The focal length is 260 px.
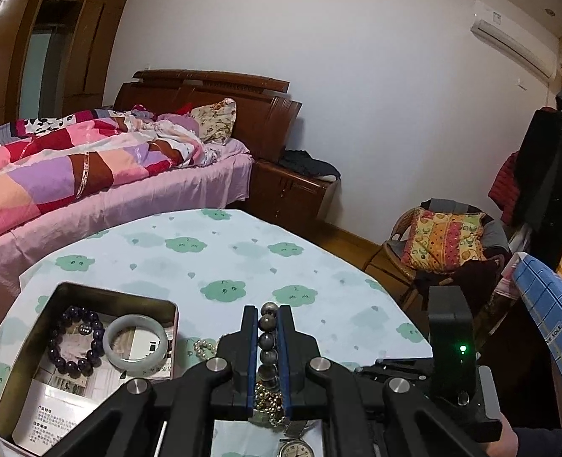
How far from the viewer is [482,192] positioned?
5.013ft

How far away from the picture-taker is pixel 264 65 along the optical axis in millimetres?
1821

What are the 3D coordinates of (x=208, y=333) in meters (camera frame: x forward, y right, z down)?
(0.280, -0.085, 0.123)

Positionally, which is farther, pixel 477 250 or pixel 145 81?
pixel 145 81

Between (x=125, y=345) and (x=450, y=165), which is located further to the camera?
(x=450, y=165)

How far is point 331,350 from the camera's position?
0.302m

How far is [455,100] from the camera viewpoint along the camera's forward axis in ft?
4.629

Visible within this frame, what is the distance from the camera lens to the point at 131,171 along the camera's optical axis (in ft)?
3.093

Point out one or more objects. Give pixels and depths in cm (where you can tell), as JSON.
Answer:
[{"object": "desk", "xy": [220, 259], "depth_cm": 40.7}, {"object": "grey bead bracelet", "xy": [268, 346]}, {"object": "gold bead chain", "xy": [268, 403]}, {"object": "pale jade bangle", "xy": [136, 348]}, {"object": "dark purple bead bracelet", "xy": [74, 342]}]

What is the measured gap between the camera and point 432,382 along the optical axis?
4.60 inches

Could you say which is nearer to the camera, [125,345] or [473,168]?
[125,345]

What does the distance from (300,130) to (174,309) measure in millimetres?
1882

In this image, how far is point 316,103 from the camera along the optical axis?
5.890ft

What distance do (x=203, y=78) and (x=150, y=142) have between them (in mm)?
1098

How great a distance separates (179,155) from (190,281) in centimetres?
108.2

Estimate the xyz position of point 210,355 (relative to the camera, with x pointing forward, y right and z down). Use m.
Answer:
(0.252, -0.077, 0.138)

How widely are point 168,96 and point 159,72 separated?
16.28 inches

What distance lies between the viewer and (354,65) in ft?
5.224
